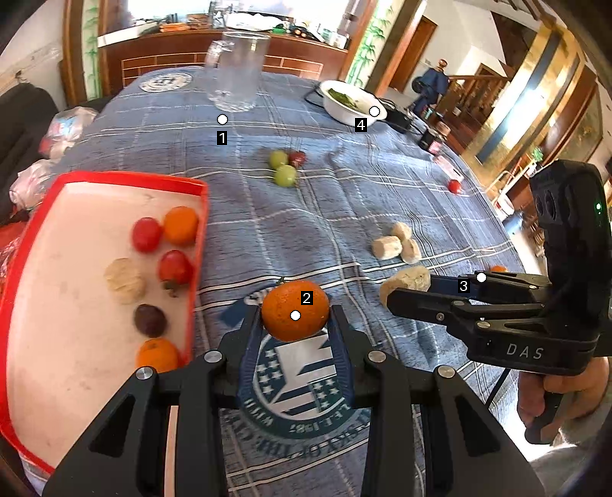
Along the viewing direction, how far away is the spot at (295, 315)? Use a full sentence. The camera sees the spot at (295, 315) at a depth of 10.5 centimetres.
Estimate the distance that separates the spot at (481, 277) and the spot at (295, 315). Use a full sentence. The segment joining the spot at (481, 277) and the spot at (295, 315) has a length of 15.1 centimetres.
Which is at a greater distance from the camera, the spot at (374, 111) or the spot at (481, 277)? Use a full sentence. Given the spot at (374, 111) and the spot at (481, 277), the farther one from the lens is the spot at (374, 111).
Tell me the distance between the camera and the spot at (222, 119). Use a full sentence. Measured from the camera, the spot at (222, 119) is 33.6 centimetres away.
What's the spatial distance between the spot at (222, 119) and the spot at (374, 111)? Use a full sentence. Between the spot at (222, 119) and the spot at (374, 111), the distance is 32.3 centimetres.
